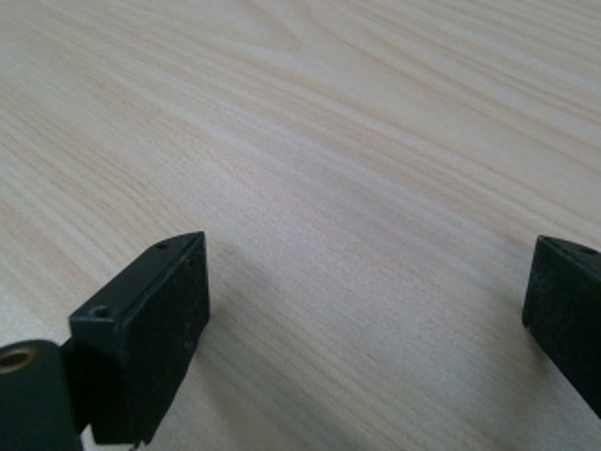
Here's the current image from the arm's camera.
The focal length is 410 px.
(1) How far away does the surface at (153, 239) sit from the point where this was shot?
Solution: 11.5 centimetres
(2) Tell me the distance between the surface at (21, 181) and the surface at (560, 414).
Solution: 15.9 centimetres
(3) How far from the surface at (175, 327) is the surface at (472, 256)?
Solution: 7.8 centimetres
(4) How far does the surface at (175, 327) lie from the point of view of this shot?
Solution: 7.5 centimetres
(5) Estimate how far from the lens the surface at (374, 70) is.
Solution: 14.5 centimetres
